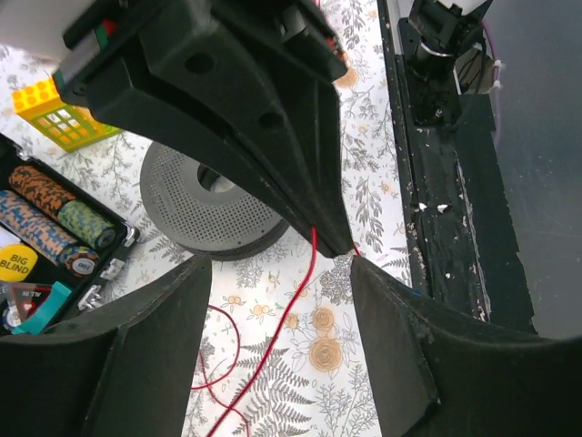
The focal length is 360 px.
Looking down the gripper's axis, the fingertips are behind the grey spool located at column 205, row 214 by 20 centimetres.
To bring the tool in line with the grey spool located at column 205, row 214, nudge it left.
